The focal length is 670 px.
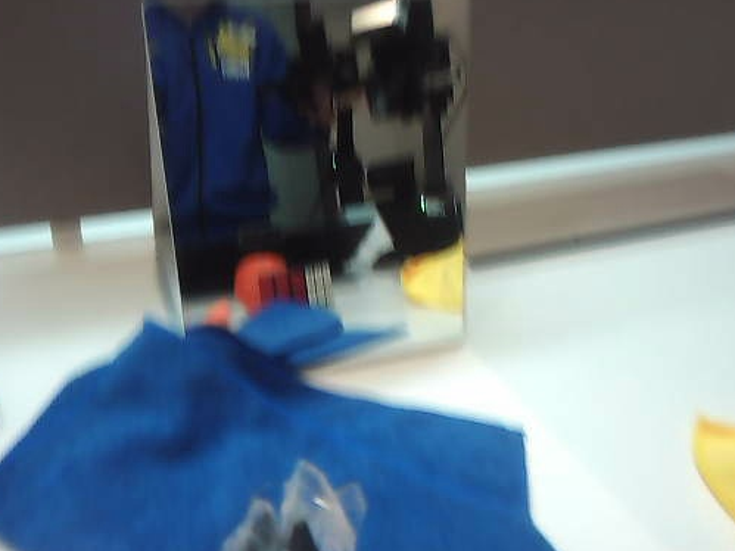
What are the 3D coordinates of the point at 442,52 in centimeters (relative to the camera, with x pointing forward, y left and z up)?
(42.4, -4.7, 14.1)

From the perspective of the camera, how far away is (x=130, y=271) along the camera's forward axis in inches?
21.33

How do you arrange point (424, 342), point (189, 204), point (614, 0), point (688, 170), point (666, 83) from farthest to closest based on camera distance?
point (688, 170) → point (666, 83) → point (614, 0) → point (424, 342) → point (189, 204)

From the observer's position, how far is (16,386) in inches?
16.63

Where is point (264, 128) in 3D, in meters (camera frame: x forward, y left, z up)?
(0.397, 0.062, 0.087)

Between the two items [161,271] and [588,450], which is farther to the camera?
[161,271]

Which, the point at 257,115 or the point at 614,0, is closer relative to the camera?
the point at 257,115

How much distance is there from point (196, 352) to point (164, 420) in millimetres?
43

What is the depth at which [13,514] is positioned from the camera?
13.22 inches

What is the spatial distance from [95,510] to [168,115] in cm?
21.6

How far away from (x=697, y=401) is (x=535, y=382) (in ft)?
0.347

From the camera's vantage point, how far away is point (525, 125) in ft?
2.237

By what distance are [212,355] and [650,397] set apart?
0.947 ft

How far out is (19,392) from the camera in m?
0.419

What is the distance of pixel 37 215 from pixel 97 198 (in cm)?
4.9

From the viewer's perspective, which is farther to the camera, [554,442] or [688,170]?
[688,170]

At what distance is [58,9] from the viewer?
46.1 cm

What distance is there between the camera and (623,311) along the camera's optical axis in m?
0.537

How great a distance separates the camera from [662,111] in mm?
745

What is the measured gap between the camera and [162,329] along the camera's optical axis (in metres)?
0.404

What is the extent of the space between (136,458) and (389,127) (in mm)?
249

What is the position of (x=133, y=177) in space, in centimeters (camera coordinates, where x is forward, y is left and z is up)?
(54.8, 19.4, 8.1)

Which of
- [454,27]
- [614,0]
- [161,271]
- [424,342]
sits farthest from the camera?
[614,0]
